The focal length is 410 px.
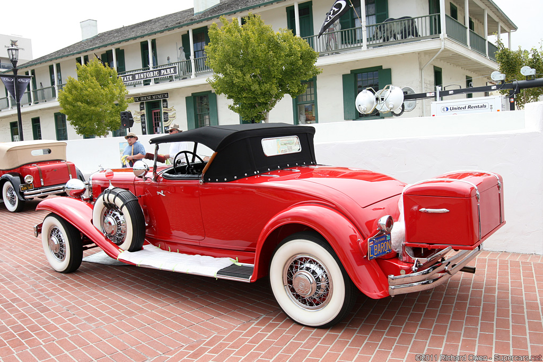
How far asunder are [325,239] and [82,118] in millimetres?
20399

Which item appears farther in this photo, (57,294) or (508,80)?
(508,80)

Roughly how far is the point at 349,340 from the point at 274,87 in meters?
11.4

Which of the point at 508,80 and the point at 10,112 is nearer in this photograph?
the point at 508,80

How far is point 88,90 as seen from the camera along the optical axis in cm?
2008

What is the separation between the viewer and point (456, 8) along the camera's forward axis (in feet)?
60.4

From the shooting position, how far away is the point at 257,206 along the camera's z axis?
383 cm

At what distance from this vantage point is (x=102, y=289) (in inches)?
185

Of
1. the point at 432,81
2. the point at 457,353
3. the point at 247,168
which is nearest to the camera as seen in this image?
the point at 457,353

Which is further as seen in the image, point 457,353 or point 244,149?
point 244,149

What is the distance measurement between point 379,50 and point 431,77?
8.86ft

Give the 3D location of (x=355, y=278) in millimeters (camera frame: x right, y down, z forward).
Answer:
(626, 727, 3078)

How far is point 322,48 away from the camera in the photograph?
17062 mm

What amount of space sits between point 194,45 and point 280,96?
9991mm

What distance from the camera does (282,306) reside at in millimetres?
3562

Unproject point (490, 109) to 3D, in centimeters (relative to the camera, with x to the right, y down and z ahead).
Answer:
(605, -198, 1140)

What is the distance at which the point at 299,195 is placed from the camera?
141 inches

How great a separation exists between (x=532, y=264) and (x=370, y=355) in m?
2.90

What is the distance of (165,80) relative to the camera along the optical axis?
22.7 metres

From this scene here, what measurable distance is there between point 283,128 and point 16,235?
20.1 ft

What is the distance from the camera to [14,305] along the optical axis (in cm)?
434

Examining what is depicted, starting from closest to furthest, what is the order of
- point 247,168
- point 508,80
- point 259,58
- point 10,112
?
point 247,168 → point 259,58 → point 508,80 → point 10,112

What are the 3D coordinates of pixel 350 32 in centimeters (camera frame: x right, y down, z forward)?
(320, -605, 1678)
